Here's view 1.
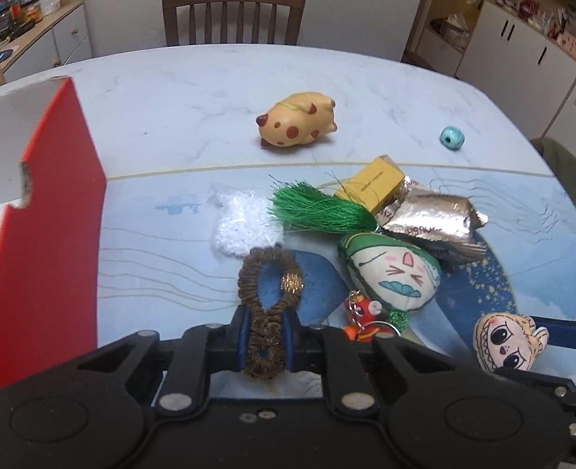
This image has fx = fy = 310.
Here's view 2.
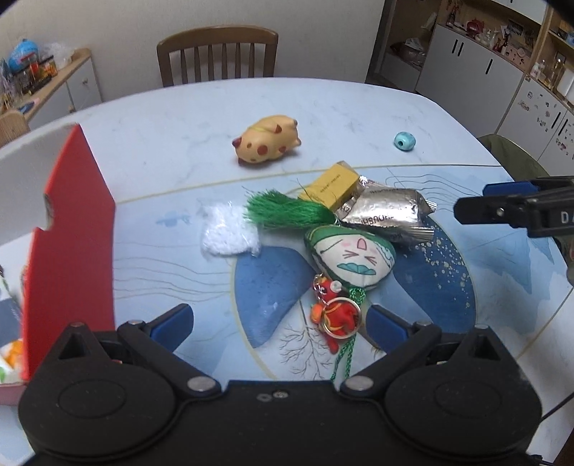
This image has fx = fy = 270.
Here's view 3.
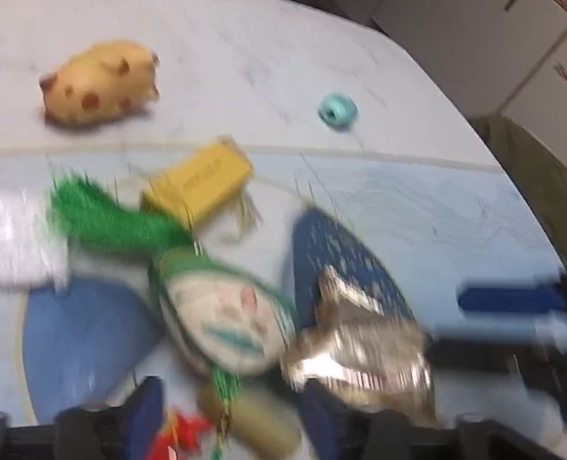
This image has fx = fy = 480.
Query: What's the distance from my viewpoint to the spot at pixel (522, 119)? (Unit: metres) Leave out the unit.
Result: 1.887
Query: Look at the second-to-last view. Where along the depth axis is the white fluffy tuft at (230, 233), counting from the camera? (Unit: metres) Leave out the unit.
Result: 0.222
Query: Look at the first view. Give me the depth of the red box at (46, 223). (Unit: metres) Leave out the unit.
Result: 0.123
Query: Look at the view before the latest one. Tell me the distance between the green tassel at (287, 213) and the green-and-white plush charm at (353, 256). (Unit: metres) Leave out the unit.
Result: 0.069
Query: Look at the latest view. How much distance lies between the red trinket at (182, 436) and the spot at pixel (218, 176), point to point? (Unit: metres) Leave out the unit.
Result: 0.140
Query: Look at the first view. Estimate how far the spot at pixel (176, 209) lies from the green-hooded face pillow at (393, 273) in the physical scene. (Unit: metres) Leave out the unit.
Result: 0.166
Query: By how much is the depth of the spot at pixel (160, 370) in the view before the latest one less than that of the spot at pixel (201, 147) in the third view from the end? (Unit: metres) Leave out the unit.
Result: 0.214
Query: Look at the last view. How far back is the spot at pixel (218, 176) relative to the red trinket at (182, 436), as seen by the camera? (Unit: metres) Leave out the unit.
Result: 0.079
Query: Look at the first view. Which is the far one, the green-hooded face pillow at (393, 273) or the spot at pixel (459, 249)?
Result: spot at pixel (459, 249)
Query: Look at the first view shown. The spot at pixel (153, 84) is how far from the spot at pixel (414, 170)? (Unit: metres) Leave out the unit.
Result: 0.329
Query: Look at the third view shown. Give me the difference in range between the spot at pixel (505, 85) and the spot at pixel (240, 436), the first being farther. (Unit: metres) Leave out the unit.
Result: 1.733
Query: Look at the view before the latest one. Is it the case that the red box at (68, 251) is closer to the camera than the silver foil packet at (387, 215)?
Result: Yes.
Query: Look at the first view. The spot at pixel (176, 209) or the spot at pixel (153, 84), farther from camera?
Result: spot at pixel (153, 84)
